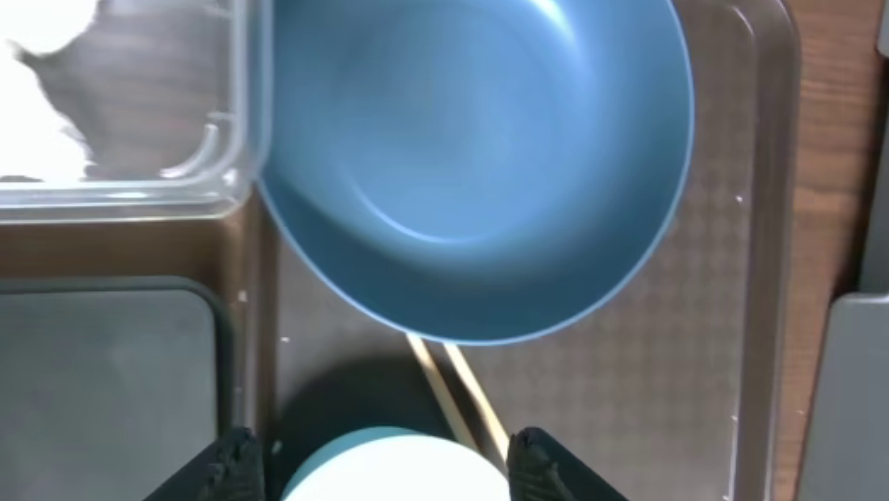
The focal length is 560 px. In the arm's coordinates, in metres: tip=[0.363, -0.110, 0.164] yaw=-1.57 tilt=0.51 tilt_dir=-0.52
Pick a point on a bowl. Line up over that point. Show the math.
Bowl: pixel (477, 167)
Where the gripper would land: (283, 325)
Gap right in the image ~ 0.095 m
Gap up in the image ~ 0.078 m
Image right, in the arm's axes = (cos(yaw), sin(yaw)) = (cos(-1.57), sin(-1.57)) = (0.001, -1.000)
Image up, in the arm's axes = (-sin(yaw), cos(yaw)) = (1.000, 0.001)
Move = gap right * image right + gap up * image up = 0.095 * (0.001, -1.000) + 0.078 * (1.000, 0.001) = (0.078, -0.095) m
Goal = tip + move = (0.363, -0.110) + (0.078, -0.095) = (0.441, -0.205) m
Length of the move = sqrt(0.078**2 + (-0.095)**2) = 0.123 m
Lined up before the move (within 0.02 m)? 0.123 >= 0.02, so no
